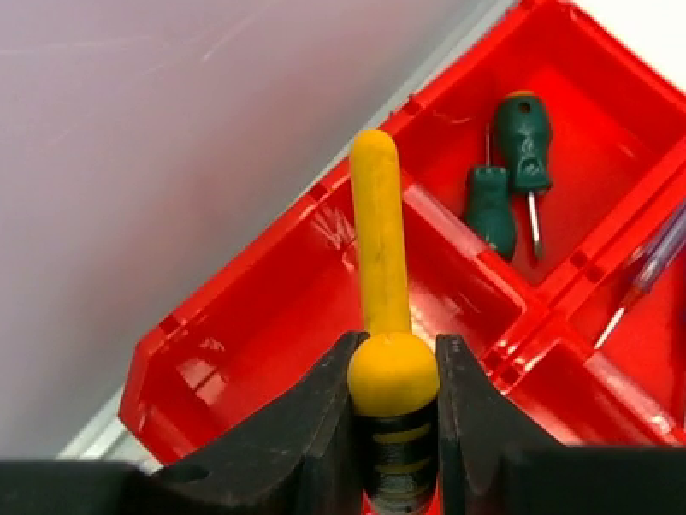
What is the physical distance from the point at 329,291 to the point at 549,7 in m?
0.20

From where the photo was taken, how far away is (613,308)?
0.36m

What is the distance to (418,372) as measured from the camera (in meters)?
0.11

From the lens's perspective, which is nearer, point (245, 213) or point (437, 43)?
point (245, 213)

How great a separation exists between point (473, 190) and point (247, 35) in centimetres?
14.8

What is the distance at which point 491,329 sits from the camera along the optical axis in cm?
33.1

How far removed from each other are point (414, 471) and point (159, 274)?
0.850 feet

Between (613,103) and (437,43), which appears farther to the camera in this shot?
(437,43)

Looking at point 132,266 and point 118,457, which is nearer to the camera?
point 132,266

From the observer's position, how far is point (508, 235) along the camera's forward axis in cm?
35.2

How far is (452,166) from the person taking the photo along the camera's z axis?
395mm

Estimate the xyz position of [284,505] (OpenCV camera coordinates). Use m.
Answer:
(-0.005, 0.022, 0.060)

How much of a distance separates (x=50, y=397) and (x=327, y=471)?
0.30m

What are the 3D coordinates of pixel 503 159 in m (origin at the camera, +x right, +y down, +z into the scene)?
(0.093, -0.056, 0.380)

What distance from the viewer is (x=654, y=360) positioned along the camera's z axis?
1.149ft

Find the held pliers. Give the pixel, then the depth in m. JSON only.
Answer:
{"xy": [375, 242], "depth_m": 0.120}

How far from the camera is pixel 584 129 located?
0.40 m

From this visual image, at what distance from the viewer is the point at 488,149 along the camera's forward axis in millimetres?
388
